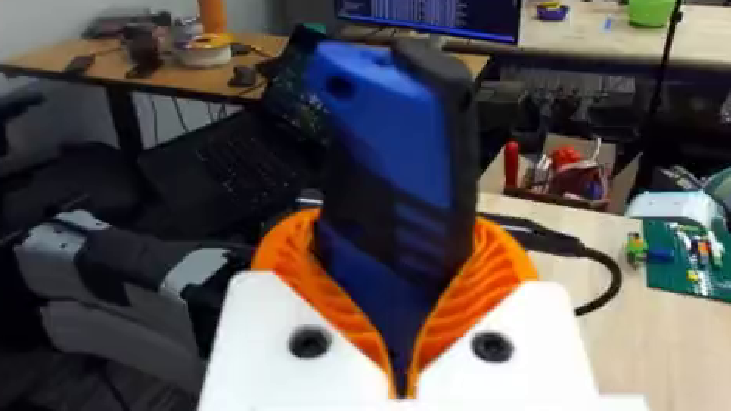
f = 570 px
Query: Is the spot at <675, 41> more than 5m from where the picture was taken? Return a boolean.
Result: False
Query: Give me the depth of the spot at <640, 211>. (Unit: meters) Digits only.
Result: 0.89
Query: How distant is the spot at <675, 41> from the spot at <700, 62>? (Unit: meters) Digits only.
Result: 0.24
